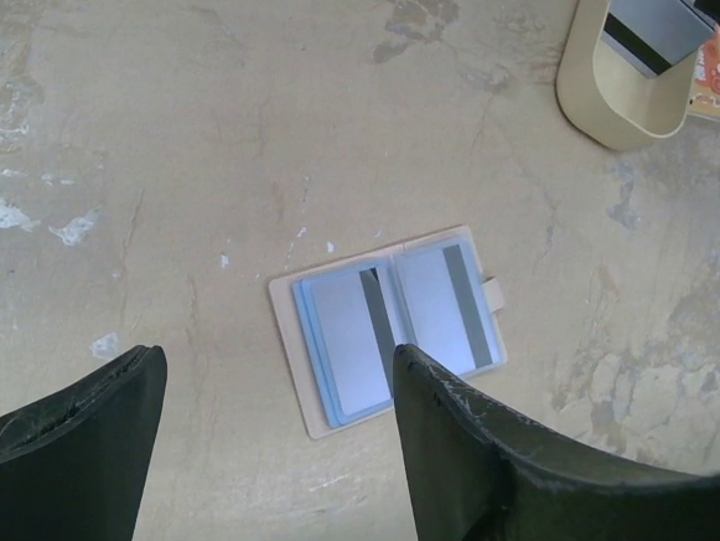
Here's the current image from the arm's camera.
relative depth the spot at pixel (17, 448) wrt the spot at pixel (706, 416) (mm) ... -417
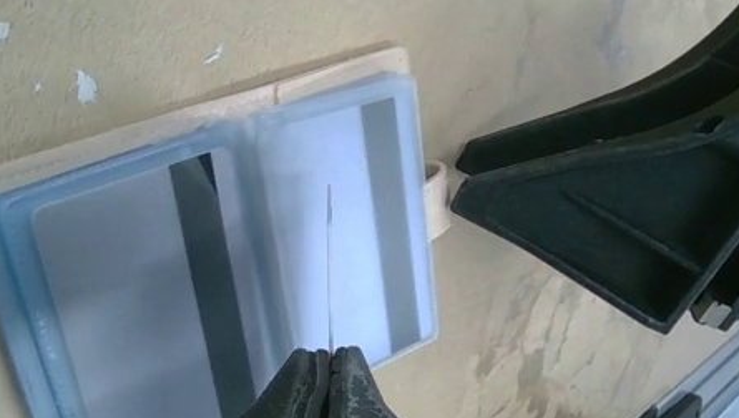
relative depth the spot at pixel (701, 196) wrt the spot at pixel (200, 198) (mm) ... 35
